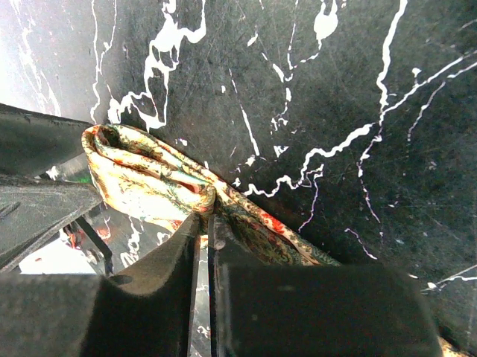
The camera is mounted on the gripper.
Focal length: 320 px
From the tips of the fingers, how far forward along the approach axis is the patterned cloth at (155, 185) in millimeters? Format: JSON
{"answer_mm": 11}
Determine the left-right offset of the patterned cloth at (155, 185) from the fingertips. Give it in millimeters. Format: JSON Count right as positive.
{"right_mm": -22}
